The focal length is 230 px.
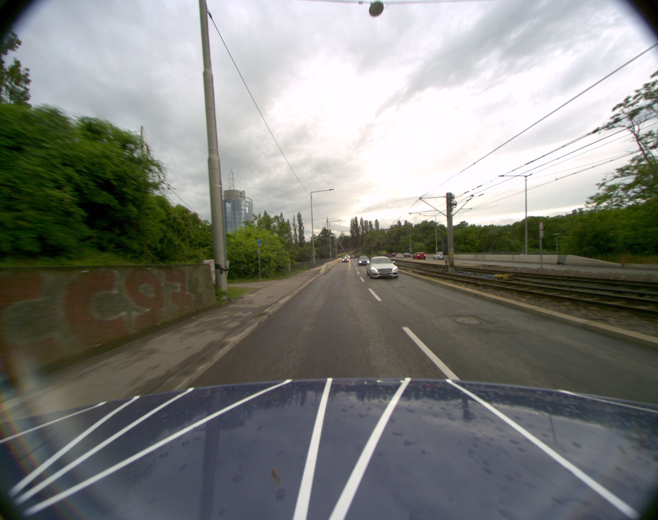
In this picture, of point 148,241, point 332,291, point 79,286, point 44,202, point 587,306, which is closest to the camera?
point 79,286

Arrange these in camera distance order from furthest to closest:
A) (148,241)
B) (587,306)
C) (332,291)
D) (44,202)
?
(332,291), (148,241), (587,306), (44,202)

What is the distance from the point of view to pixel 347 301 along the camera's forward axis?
8.44 meters

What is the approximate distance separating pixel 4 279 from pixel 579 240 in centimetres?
3481

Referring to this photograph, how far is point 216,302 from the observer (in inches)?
307

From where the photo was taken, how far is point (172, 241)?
9.29m

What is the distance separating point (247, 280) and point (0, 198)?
40.4 feet

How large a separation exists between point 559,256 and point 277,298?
91.0 ft

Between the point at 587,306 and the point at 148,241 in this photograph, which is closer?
the point at 587,306

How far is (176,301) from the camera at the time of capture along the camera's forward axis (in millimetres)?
5649

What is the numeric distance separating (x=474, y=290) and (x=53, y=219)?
1312 cm

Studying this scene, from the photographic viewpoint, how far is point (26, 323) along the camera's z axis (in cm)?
296

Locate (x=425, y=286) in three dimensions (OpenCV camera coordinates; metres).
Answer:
(4.65, 1.18, 11.27)

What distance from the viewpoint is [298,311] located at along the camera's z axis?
293 inches

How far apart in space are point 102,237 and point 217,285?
3.15 metres

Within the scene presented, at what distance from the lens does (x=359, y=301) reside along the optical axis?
8445 millimetres

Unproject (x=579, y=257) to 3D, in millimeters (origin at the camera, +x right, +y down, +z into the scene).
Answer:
(22088, -443, 20465)

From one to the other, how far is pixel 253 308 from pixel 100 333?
4.04 metres

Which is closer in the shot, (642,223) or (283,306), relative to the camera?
(283,306)

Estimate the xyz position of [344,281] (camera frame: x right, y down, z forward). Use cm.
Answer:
(91, 122, 1477)

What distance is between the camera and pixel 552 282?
11.1 meters

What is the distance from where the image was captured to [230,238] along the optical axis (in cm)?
1875

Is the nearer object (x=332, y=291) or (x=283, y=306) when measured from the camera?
(x=283, y=306)
